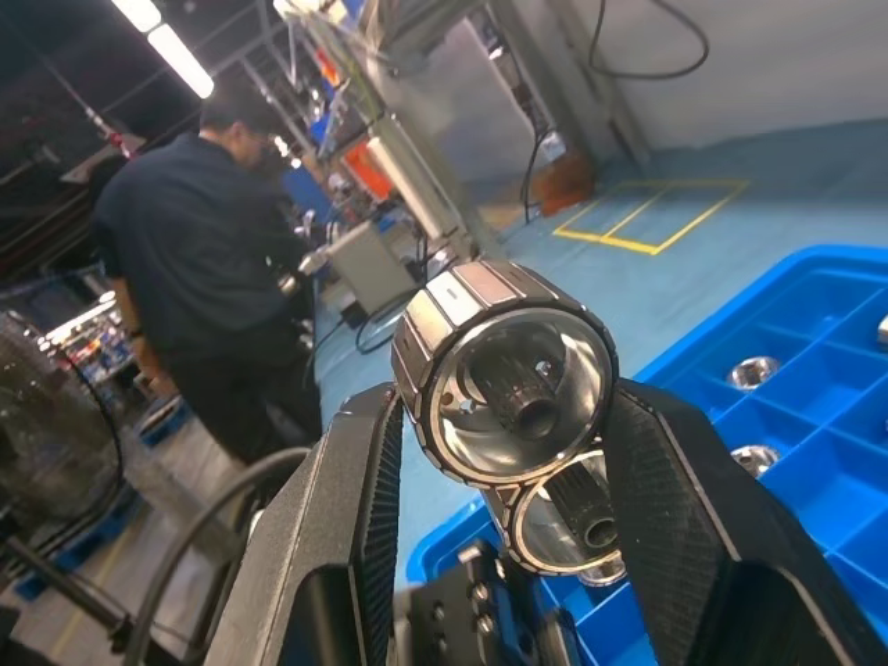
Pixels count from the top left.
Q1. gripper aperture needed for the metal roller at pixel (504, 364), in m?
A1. Approximately 0.034 m

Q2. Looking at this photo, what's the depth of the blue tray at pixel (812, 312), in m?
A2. Approximately 0.371 m

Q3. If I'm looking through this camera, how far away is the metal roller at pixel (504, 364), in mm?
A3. Approximately 90 mm

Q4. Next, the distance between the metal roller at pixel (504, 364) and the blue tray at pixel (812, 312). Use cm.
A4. Approximately 37.5 cm

